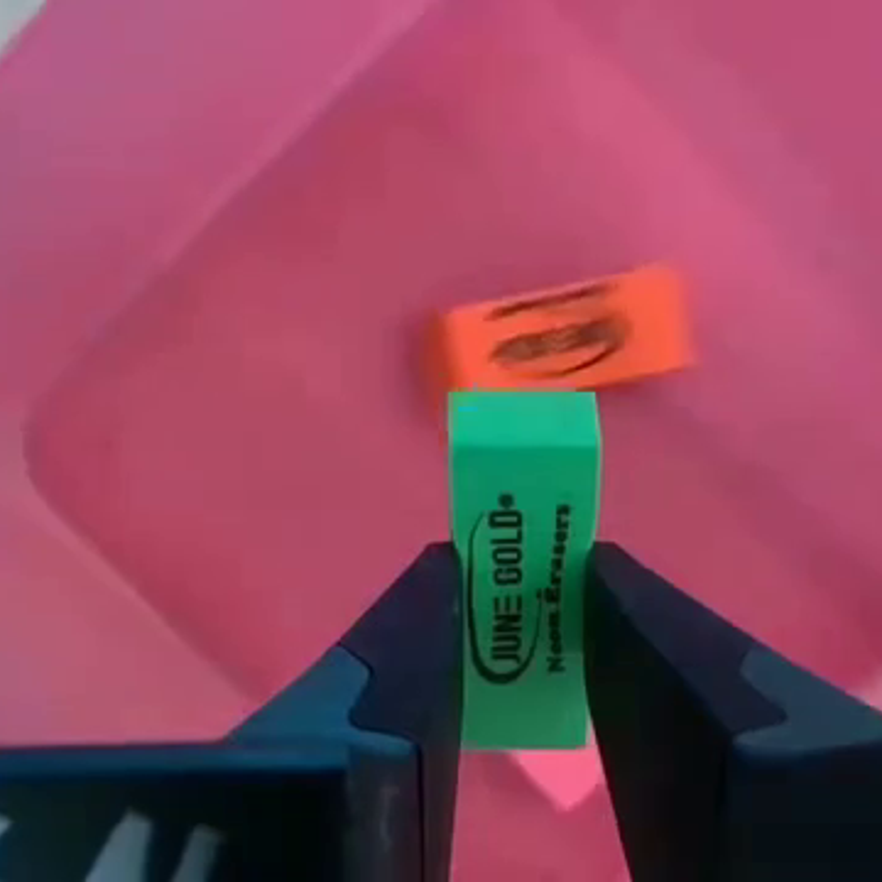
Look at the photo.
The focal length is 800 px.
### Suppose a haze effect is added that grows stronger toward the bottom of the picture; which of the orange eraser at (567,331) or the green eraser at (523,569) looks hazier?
The green eraser

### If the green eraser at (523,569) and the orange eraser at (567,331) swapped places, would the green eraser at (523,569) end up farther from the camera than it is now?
Yes

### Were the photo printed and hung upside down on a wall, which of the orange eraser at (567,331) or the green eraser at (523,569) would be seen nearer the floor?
The orange eraser

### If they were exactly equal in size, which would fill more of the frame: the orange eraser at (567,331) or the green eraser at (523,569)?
The green eraser

